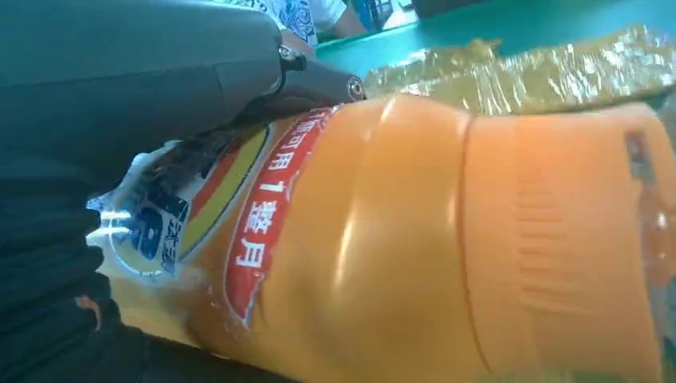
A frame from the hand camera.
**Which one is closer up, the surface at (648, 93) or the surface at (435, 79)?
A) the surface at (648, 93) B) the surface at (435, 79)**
A)

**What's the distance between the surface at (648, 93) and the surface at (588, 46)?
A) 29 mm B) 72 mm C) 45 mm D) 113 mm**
D)

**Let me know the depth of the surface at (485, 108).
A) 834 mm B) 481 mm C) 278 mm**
C)

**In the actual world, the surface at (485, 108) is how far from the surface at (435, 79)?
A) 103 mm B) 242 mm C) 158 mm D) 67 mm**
A)

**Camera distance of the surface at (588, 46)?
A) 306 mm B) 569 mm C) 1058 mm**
A)

